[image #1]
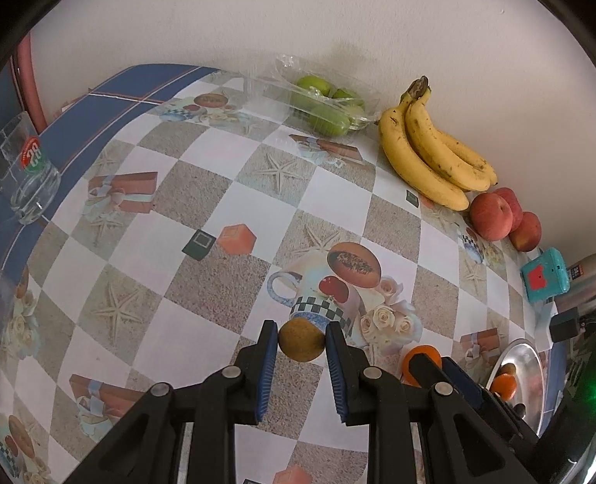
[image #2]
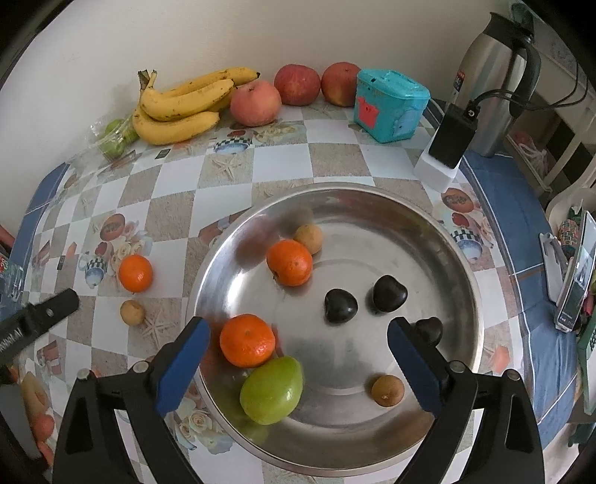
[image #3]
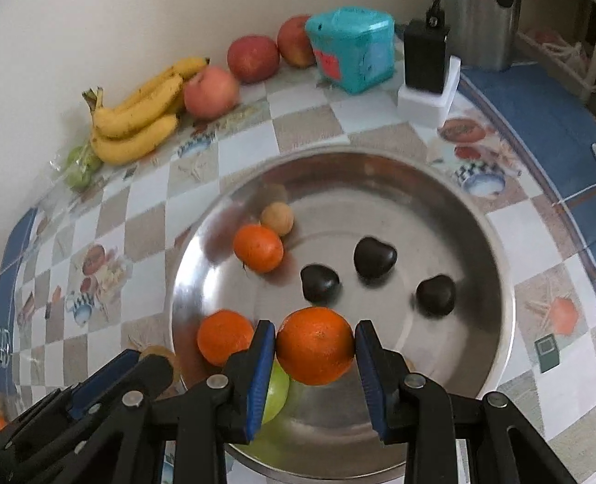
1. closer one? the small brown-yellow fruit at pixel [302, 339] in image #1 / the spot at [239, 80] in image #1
The small brown-yellow fruit at pixel [302, 339] in image #1.
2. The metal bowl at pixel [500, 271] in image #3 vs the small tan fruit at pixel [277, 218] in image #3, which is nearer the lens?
The metal bowl.
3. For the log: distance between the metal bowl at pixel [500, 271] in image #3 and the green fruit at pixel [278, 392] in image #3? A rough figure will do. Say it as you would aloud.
Fifteen centimetres.
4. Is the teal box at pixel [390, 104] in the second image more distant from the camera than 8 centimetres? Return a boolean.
True
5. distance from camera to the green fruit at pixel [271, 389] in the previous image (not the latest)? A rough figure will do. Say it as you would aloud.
Thirteen centimetres.
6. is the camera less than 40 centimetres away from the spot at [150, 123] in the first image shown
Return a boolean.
True
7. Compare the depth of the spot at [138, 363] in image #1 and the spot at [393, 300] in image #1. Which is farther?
The spot at [393, 300] in image #1.
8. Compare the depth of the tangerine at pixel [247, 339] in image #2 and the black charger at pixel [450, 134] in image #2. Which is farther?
The black charger.
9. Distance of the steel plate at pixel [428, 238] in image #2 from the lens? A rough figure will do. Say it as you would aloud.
Eighteen centimetres.
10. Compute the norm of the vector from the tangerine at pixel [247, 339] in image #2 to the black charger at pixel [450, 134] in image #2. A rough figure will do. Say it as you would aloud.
Twenty-seven centimetres.
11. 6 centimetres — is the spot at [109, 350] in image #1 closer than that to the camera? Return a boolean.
False
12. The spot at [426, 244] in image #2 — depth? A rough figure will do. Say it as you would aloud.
Eighteen centimetres.
